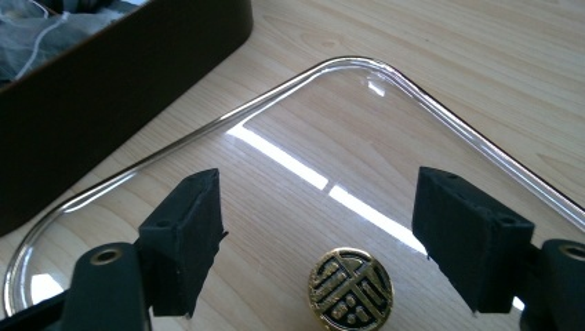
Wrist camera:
<question>Check whether the distance from the camera to the surface at (x=167, y=62) is below 10 cm. Write 1 for yes and 0 for no.</question>
<answer>0</answer>
<question>Taking 10 cm as the threshold, is the lid at (x=331, y=138) beyond it from the camera? Write 1 for yes and 0 for no.</question>
<answer>1</answer>
<question>Tell me how far into the scene the surface at (x=109, y=91) sits, measured from the camera. A rough figure will do.</question>
<answer>16 cm</answer>
